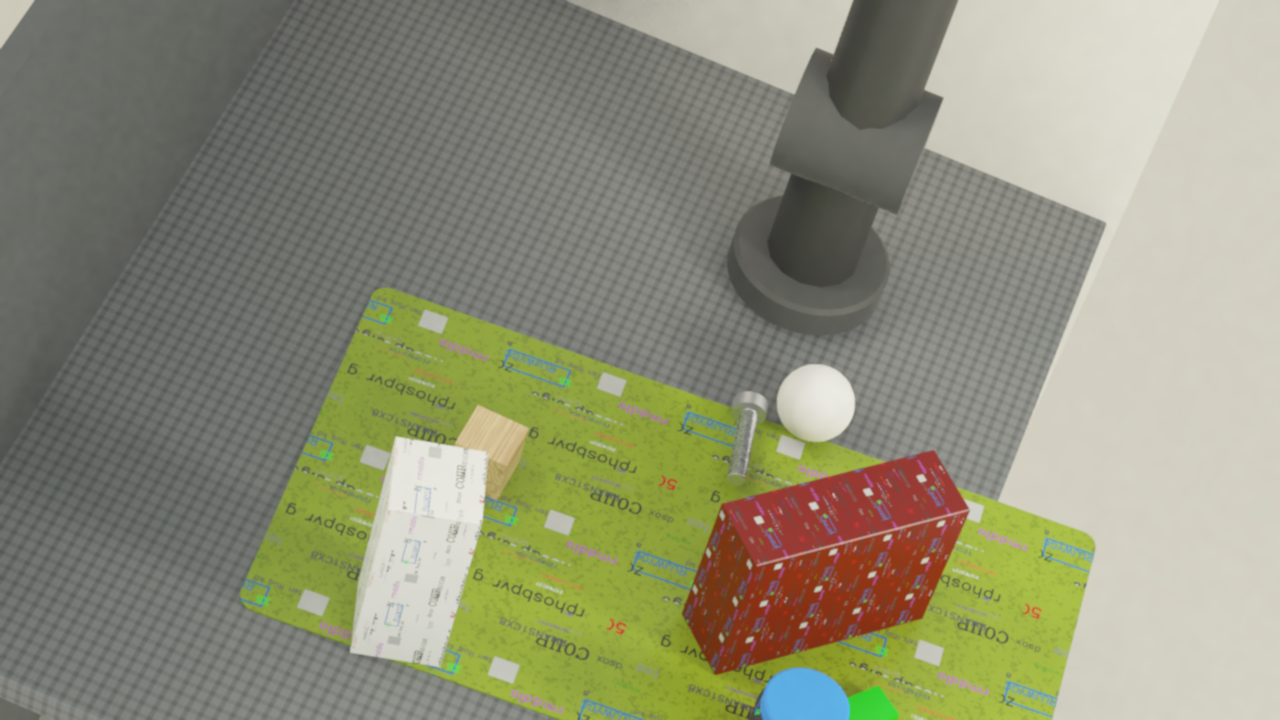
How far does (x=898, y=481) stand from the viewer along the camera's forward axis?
3242 millimetres

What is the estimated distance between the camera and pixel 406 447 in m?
3.11

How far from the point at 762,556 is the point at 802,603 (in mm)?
93

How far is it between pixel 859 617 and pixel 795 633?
61 millimetres

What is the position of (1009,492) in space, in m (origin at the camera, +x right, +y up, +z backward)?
(0.399, -0.144, -4.318)

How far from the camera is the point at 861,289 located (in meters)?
3.53

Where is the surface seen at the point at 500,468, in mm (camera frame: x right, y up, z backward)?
(-115, -90, -3310)

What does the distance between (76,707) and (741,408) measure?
0.65 metres

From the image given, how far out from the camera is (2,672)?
313.2 centimetres

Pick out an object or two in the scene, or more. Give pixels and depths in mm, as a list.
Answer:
- box [419,551]: 3105 mm

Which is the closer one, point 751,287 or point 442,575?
point 442,575

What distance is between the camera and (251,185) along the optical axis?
11.515ft

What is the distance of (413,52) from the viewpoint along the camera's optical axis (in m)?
3.65

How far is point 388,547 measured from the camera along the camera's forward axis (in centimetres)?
310.3

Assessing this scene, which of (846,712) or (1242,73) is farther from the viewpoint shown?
(1242,73)

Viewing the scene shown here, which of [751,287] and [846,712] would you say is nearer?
[846,712]

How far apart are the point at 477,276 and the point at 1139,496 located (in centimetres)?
111.9

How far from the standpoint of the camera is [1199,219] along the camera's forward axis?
4.64m
